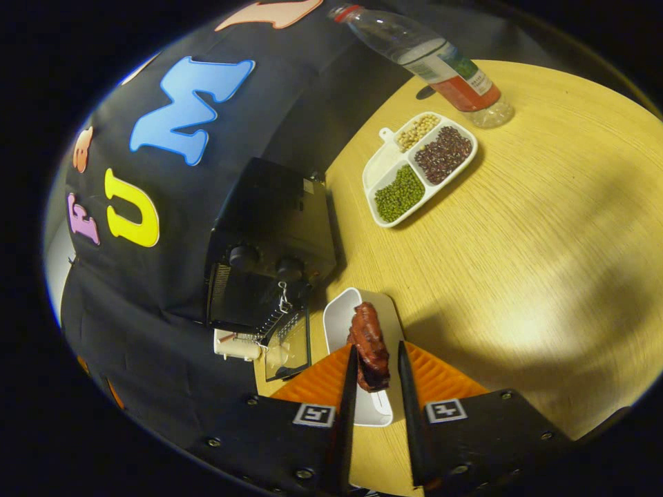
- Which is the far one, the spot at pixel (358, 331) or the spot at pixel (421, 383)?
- The spot at pixel (358, 331)
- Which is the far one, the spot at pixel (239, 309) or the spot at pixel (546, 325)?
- The spot at pixel (239, 309)
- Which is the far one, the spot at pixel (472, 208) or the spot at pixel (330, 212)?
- The spot at pixel (330, 212)
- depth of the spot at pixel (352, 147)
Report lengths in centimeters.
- 45 centimeters
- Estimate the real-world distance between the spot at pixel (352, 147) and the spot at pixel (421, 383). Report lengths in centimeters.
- 49 centimeters
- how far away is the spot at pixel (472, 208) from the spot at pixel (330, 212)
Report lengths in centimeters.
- 30 centimeters
